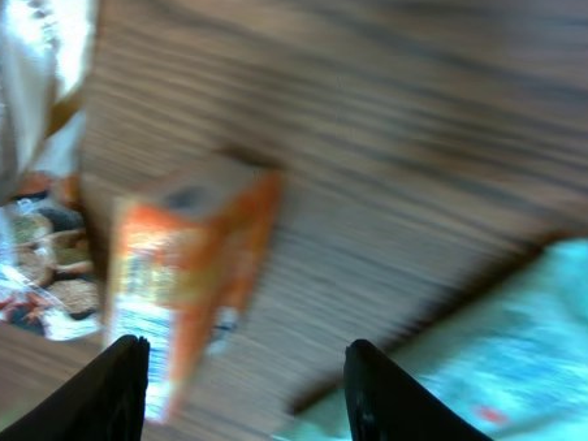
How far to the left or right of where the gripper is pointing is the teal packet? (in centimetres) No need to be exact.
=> Right: 7 cm.
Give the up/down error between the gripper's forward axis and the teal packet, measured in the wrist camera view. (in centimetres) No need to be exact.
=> Down: 1 cm.
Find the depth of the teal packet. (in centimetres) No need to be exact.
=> 11 cm.
